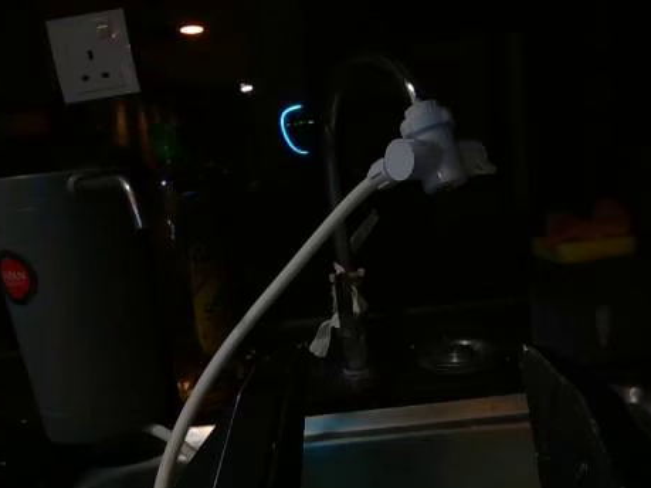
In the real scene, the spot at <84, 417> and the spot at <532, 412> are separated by 50.7 cm, point to point.
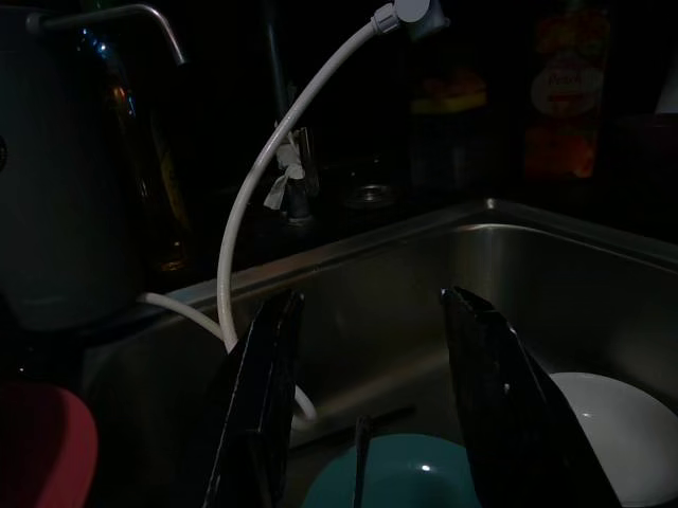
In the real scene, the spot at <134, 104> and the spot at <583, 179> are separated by 54.2 cm, point to point.
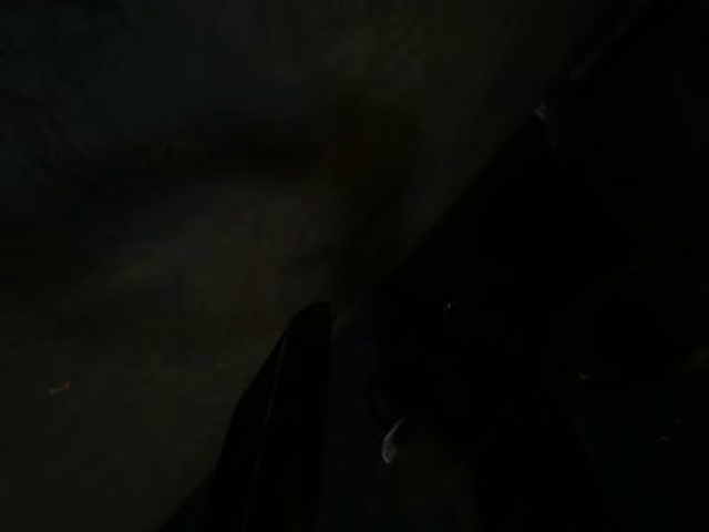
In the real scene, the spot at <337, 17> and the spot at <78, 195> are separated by 9.0 cm, point to point.
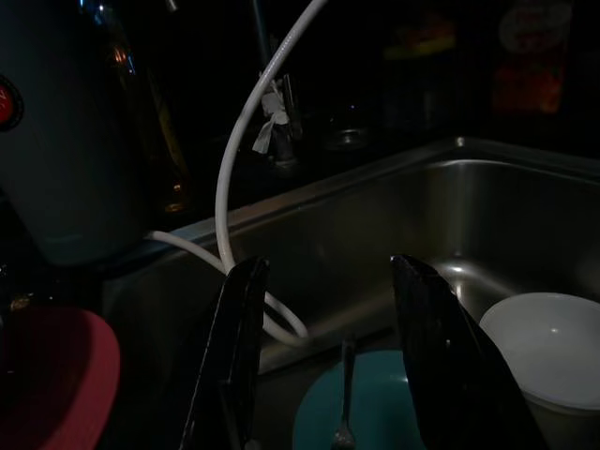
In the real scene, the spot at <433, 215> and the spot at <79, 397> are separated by 47.4 cm, point to point.
